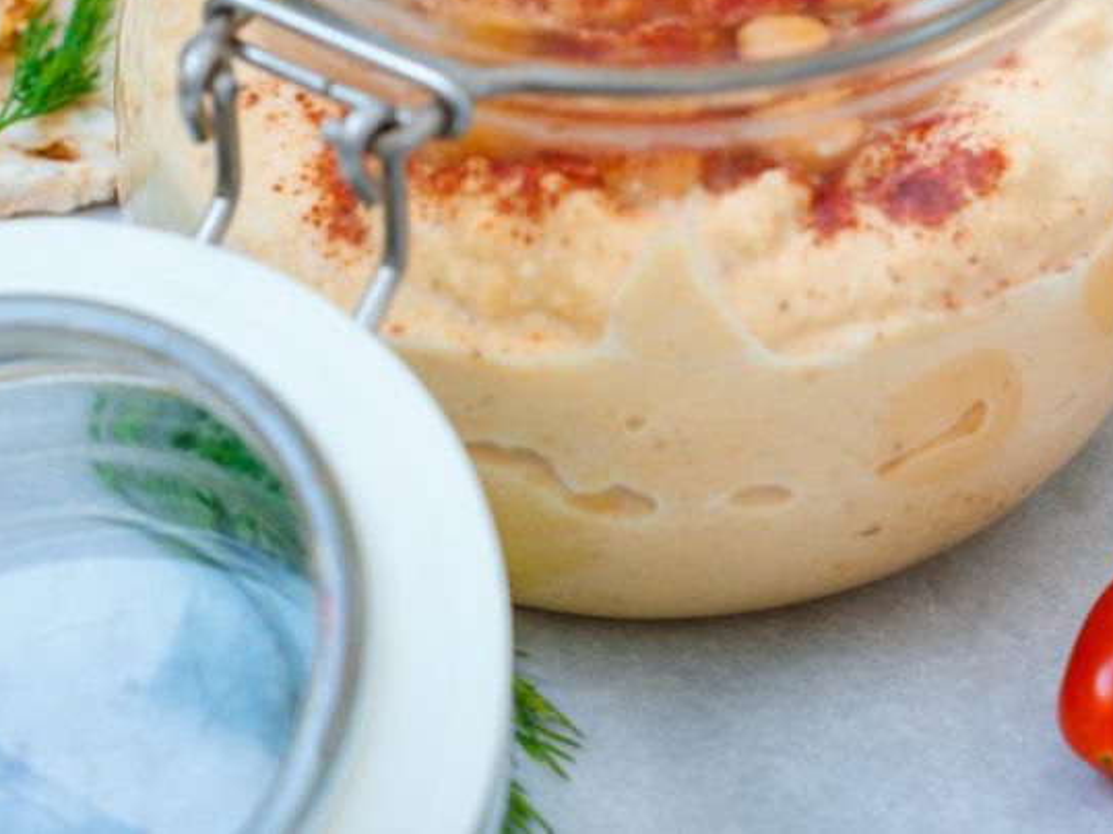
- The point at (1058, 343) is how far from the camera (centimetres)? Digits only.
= 35
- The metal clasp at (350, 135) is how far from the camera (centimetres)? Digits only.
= 31
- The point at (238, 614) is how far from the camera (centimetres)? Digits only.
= 32
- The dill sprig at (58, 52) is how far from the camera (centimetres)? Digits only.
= 43
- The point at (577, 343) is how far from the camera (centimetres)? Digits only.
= 33
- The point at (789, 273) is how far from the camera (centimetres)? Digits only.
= 33
